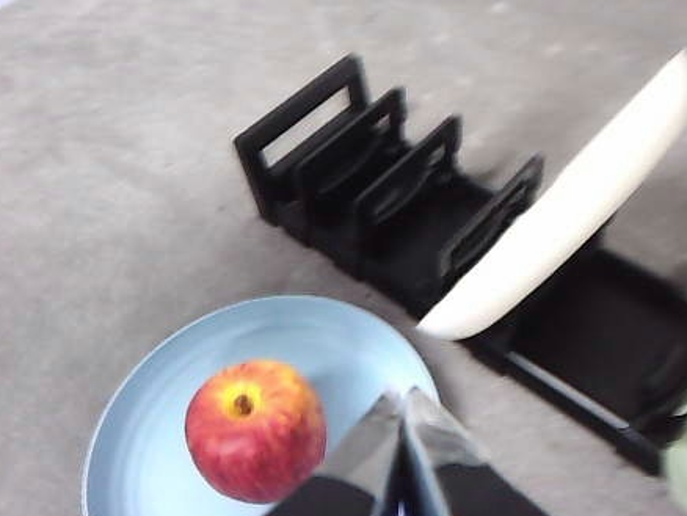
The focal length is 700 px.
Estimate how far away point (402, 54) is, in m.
0.638
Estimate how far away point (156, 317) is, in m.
0.482
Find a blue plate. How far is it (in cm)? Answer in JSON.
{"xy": [148, 496], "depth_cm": 39.8}
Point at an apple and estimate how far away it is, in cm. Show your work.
Location: (256, 432)
Opposite edges: (203, 477), (308, 382)
Size in pixels = √((308 − 203)² + (477 − 382)²) = 142 px
True size ≈ 6.9 cm
Depth = focal length × true size / size in pixels = 700 × 6.9 / 142 = 34.0 cm
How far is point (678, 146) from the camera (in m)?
0.541
